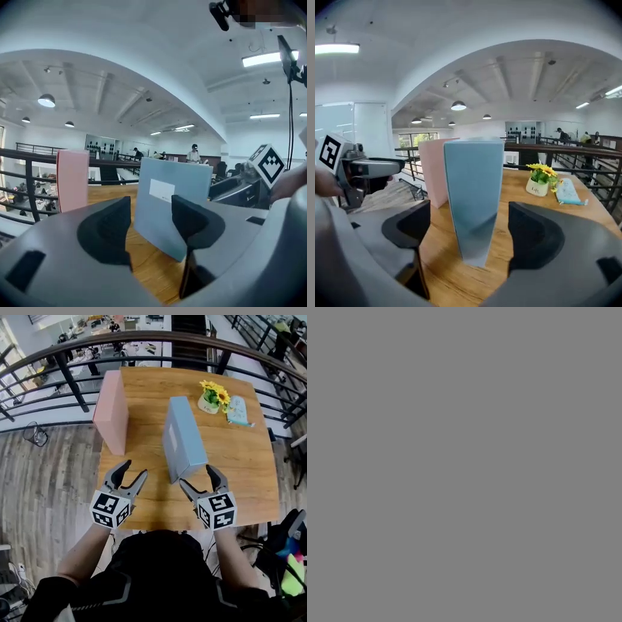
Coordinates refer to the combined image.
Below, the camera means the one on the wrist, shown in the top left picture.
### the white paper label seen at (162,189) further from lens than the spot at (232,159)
No.

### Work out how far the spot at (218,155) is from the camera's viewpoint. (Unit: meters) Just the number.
4.4

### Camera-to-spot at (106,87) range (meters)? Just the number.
3.0

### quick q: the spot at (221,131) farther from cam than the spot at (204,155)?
No.

